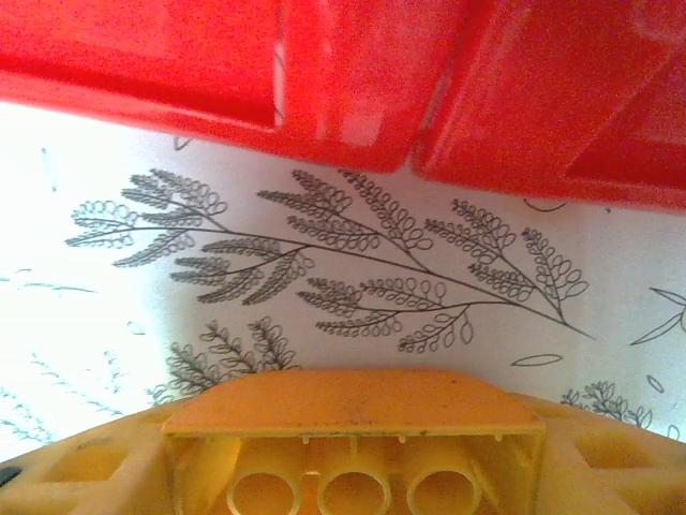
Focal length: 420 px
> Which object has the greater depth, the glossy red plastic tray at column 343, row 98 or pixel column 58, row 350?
Pixel column 58, row 350.
